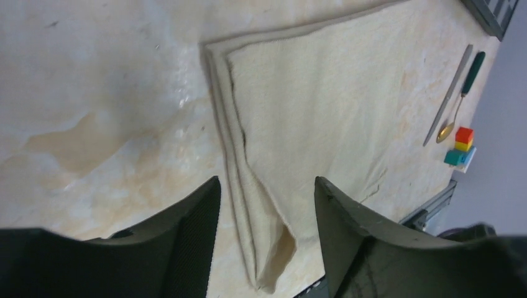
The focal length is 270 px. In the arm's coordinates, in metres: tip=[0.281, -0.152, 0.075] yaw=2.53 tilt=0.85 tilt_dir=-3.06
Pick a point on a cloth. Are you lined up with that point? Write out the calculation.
Cloth: pixel (306, 80)
Spot straight below the gripper: (212, 153)
Gap right in the image ≈ 0.091 m
Gap up in the image ≈ 0.044 m
Image right, in the arm's axes = (cos(yaw), sin(yaw)) = (cos(2.53), sin(2.53)) = (-0.819, 0.574)
Image up, in the arm's axes = (-sin(yaw), cos(yaw)) = (-0.574, -0.819)
Move = gap right × image right + gap up × image up = 0.091 × (-0.819, 0.574) + 0.044 × (-0.574, -0.819) = (-0.100, 0.016) m
Goal = tip + move = (0.281, -0.152) + (-0.100, 0.016) = (0.181, -0.136) m
Distance to move = √((-0.100)² + 0.016²) = 0.101 m
Lined up (within 0.02 m)? 0.101 ≥ 0.02, so no
